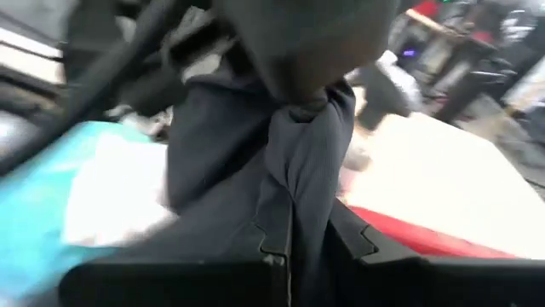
- Checking: how far is pixel (x=259, y=20) from my camera right now? (in inches) No need to be exact. Say it as you would aloud.
- Three inches.
- Checking: how far is pixel (x=278, y=225) from my camera right now? (in inches) No need to be exact. Say it as you would aloud.
- Three inches.
- Checking: how far is pixel (x=336, y=250) from my camera right now? (in inches) No need to be exact. Say it as you would aloud.
- Three inches.
- Checking: how far is pixel (x=329, y=84) from my camera right now? (in inches) No need to be exact. Say it as you would aloud.
- Four inches.
- Checking: how far is pixel (x=347, y=247) from my camera right now? (in inches) No need to be exact. Say it as you would aloud.
- Three inches.
- What is the Euclidean distance between pixel (x=259, y=20) and pixel (x=347, y=247)? (in inches) No need to be exact. Say it as you would aloud.
- Three inches.
